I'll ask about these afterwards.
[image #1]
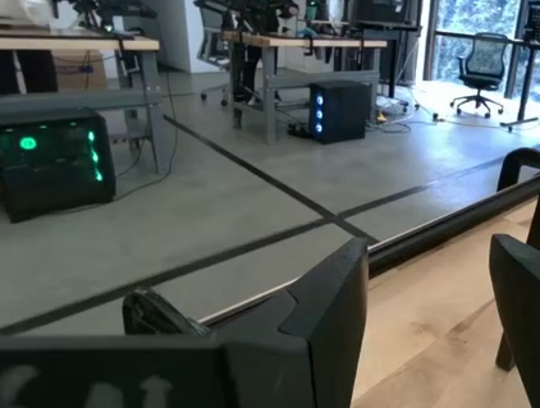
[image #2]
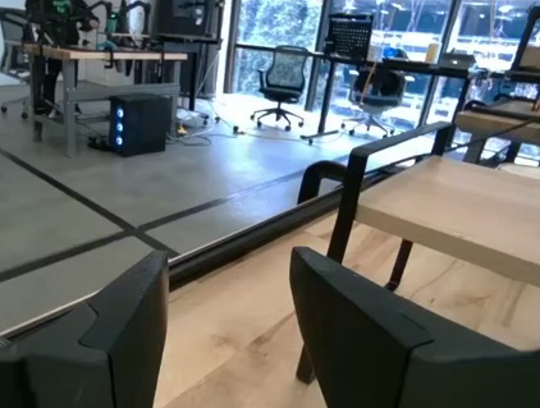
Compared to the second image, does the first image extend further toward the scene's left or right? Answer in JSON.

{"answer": "left"}

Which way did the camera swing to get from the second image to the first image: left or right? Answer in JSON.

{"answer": "left"}

